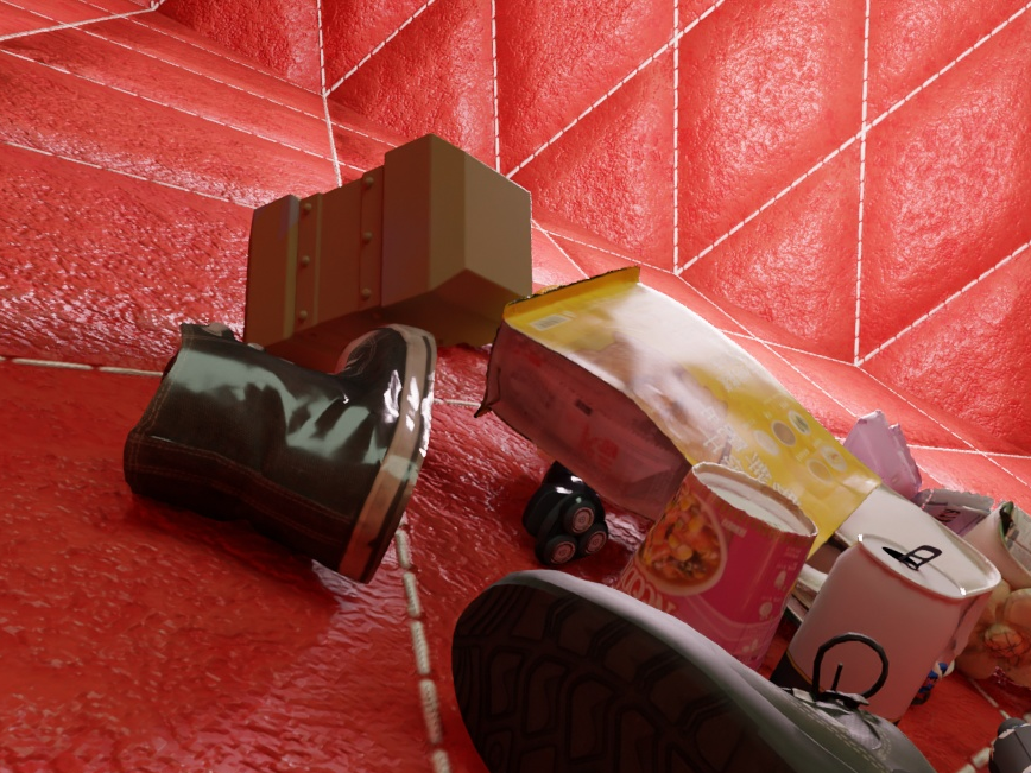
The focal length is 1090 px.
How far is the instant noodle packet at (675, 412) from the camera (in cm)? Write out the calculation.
Endpoints: (508, 304), (834, 533)
True span ≈ 24.7 cm
Span in pixels = sqrt((834 - 508)^2 + (533 - 304)^2) = 398 px
Distance from the camera = focal length * true span / span in pixels = 1090 * 24.7 / 398 = 67.6 cm
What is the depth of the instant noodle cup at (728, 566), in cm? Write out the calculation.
Endpoints: (644, 536), (781, 617)
True span ≈ 8.0 cm
Span in pixels = sqrt((781 - 644)^2 + (617 - 536)^2) = 159 px
Distance from the camera = focal length * true span / span in pixels = 1090 * 8.0 / 159 = 54.8 cm
